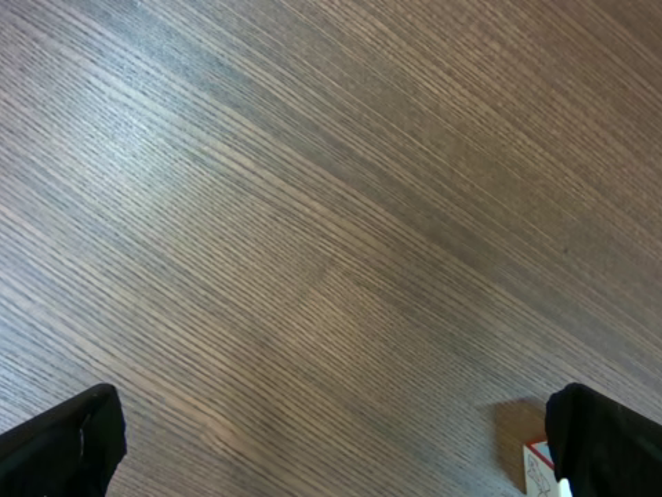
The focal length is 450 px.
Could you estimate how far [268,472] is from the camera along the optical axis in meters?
0.208

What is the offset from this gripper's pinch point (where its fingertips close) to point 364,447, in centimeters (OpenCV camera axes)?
(1.4, 6.1, 11.7)

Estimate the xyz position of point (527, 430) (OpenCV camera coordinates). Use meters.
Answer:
(0.100, 0.092, 0.222)

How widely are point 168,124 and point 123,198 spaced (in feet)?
0.120

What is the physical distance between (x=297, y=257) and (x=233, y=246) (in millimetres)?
28

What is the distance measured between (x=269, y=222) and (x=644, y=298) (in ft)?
0.640

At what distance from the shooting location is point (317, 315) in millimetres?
206

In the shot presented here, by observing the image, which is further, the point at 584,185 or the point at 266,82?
the point at 584,185

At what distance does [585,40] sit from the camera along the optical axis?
21.2cm

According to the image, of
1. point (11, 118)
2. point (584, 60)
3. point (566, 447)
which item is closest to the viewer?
point (566, 447)

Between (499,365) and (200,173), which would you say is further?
(499,365)

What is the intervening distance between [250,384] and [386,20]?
6.92 inches

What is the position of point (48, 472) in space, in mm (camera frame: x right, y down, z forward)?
(-46, 37, 74)

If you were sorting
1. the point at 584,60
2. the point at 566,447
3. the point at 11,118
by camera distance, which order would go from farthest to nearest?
the point at 584,60 → the point at 11,118 → the point at 566,447

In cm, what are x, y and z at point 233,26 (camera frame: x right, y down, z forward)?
(-4.2, -9.5, 19.3)

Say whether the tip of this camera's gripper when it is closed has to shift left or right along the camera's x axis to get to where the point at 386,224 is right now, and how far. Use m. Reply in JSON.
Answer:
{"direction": "right", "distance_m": 0.024}

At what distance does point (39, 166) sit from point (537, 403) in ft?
0.834

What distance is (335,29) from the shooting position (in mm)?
198

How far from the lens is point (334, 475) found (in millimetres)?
212

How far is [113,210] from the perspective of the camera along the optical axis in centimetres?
19.3

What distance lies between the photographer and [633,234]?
222 mm

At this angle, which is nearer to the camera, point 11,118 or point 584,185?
point 11,118

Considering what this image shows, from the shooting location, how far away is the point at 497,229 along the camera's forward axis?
0.213 metres

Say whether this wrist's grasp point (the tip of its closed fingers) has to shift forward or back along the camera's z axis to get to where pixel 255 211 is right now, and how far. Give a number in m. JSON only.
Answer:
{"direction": "forward", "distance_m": 0.104}

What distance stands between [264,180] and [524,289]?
0.445ft

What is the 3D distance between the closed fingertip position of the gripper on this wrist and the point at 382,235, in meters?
0.121

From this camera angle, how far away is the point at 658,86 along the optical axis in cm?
21.8
